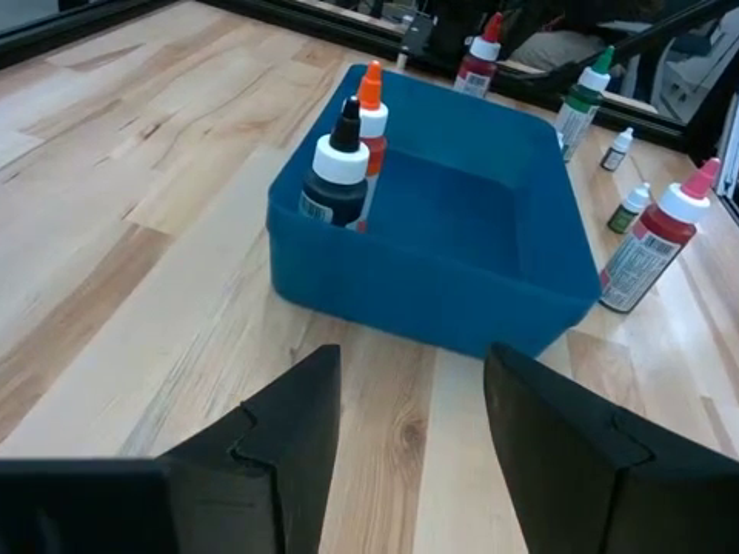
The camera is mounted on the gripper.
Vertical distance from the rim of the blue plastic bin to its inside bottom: 0.07 meters
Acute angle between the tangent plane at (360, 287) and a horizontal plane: 83°
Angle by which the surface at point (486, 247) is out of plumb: 89°
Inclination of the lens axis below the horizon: 40°
